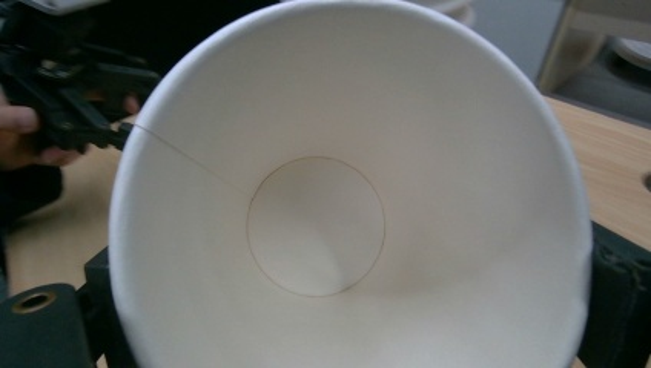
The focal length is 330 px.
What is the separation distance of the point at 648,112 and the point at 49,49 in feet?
6.113

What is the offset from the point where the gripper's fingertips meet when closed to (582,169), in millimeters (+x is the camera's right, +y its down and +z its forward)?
(253, -21, 224)

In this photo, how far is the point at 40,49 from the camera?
23.9cm

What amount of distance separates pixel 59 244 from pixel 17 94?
0.159m

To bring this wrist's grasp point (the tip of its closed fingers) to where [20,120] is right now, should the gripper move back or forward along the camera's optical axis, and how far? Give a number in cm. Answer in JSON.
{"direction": "forward", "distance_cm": 12.8}

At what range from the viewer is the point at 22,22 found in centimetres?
22.6

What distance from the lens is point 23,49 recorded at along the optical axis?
0.769ft

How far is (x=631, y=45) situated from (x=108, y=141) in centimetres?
211.7

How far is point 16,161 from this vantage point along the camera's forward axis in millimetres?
276

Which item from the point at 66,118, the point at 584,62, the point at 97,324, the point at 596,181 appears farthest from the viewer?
the point at 584,62

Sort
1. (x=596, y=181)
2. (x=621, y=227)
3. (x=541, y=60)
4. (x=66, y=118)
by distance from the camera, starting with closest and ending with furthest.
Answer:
(x=66, y=118) < (x=621, y=227) < (x=596, y=181) < (x=541, y=60)

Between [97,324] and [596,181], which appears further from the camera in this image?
[596,181]

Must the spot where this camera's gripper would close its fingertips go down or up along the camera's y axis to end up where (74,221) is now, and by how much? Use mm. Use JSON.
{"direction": "down", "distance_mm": 33}

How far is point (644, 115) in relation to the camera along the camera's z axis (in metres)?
1.320

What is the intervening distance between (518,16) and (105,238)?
1600mm

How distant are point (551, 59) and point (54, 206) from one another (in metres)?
1.644

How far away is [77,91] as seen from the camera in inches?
10.10

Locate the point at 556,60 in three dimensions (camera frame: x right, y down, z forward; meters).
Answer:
(0.949, -0.505, 1.356)

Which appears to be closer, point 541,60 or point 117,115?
point 117,115

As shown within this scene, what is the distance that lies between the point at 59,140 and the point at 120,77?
7.8 cm

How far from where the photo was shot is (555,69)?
140.2 centimetres

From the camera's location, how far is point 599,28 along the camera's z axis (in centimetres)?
118.4

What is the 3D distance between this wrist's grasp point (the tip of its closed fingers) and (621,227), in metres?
0.299

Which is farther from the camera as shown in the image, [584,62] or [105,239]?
[584,62]

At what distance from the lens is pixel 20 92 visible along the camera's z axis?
0.236 metres

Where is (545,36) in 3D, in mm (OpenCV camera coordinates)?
(870, -583, 1304)

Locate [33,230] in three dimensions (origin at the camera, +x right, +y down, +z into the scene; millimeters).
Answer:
(-302, 49, 343)
